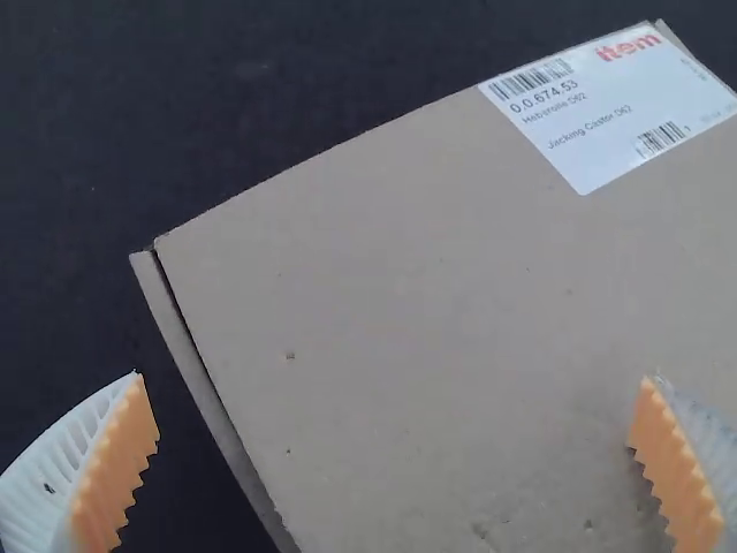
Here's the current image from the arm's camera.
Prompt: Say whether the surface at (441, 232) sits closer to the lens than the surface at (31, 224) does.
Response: Yep

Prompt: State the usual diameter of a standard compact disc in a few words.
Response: About 12 centimetres

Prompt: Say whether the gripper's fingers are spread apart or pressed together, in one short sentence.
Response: The gripper's fingers are spread apart.

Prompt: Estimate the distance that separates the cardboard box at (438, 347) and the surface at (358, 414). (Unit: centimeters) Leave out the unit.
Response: 2.3

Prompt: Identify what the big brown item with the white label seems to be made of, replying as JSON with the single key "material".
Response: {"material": "cardboard"}

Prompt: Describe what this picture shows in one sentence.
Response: A flat brown cardboard box with a white printed label lies on a dark surface, seen between two white gripper fingers with orange ridged pads.

